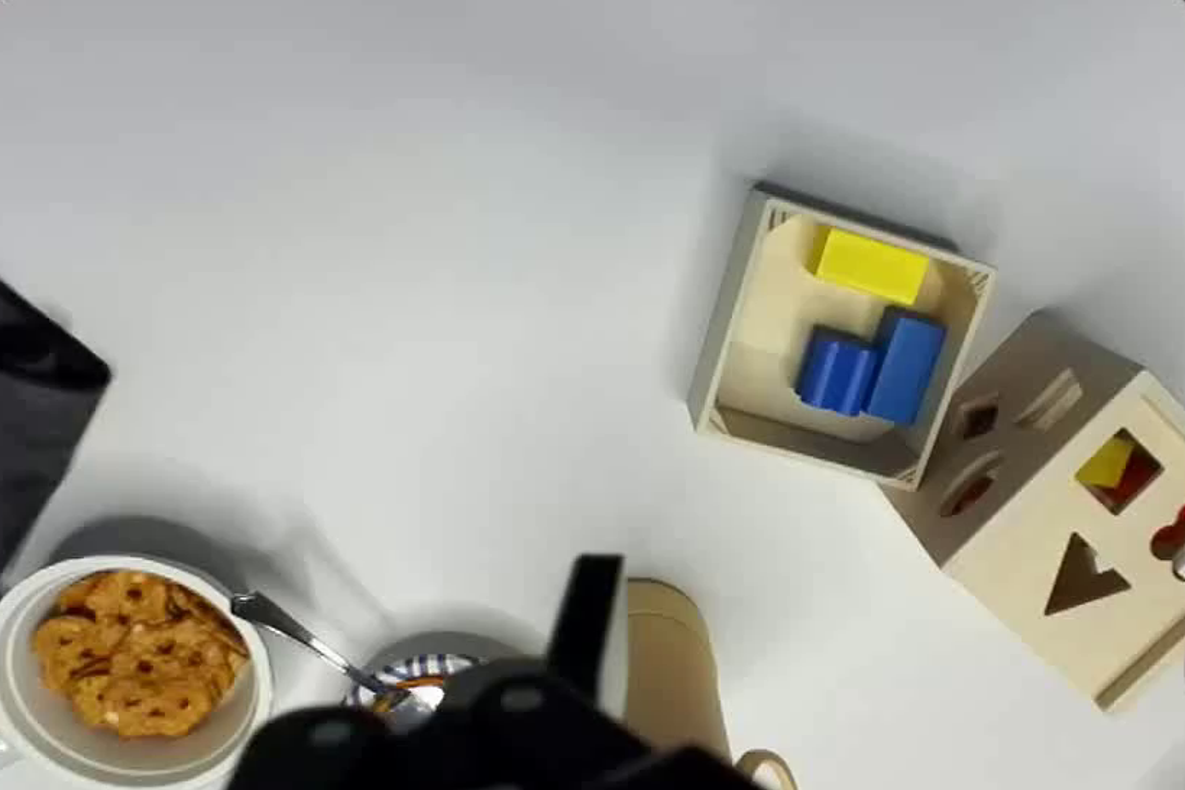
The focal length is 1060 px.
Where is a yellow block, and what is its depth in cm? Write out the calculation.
Pixel: (861, 264)
Endpoints: (818, 250), (922, 282)
Apparent span = √((922 - 818)² + (282 - 250)²) = 109 px
Physical span ≈ 6.1 cm
Depth = focal length · physical span / apparent span = 1060 · 6.1 / 109 = 59.3 cm
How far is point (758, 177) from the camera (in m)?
0.599
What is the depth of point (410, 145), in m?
0.574
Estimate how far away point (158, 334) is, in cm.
59.3
